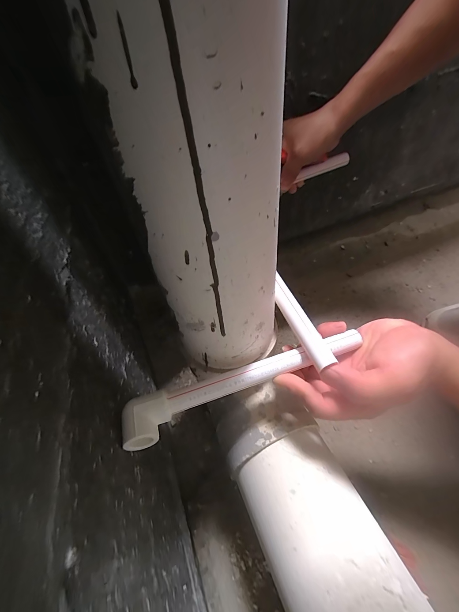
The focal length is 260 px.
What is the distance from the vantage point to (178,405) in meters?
0.235

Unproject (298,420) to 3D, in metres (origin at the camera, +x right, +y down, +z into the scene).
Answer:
(0.074, 0.124, 0.281)

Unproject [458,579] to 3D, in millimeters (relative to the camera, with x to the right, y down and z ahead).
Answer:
(263, 315, 298)

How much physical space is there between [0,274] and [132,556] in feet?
0.617

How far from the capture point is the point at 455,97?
599 mm

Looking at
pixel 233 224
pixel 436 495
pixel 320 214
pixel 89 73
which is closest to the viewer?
pixel 89 73

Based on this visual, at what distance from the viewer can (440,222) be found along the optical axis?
0.773 metres

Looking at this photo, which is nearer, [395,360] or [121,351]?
[395,360]

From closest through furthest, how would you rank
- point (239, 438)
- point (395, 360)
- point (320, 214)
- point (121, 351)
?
1. point (395, 360)
2. point (239, 438)
3. point (121, 351)
4. point (320, 214)

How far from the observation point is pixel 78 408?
0.170 meters

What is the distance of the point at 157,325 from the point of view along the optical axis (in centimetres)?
56.7

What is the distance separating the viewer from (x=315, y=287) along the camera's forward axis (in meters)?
0.635

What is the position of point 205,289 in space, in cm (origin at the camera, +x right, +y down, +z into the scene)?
(-1.8, -1.2, 18.9)

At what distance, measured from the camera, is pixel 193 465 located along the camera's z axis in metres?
0.386

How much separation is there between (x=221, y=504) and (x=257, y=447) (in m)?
0.160

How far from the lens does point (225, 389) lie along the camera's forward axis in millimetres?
243

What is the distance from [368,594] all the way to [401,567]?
4.3cm

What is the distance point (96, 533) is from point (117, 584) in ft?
0.105

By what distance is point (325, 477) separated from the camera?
0.248 metres

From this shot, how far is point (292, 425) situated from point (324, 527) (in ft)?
0.271

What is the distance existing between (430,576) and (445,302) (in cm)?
49.2

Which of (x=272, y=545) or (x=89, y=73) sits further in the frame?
(x=272, y=545)

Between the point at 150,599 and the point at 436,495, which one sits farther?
the point at 436,495
